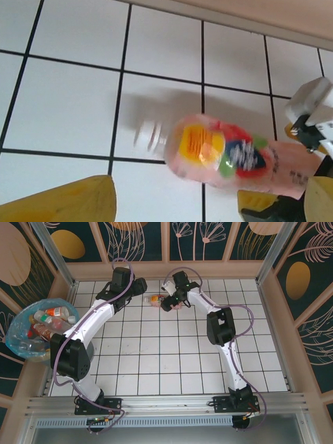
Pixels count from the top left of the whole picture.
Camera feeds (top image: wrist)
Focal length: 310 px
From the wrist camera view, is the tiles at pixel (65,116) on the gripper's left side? Yes
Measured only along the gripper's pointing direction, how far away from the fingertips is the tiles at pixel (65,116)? 19.5 cm
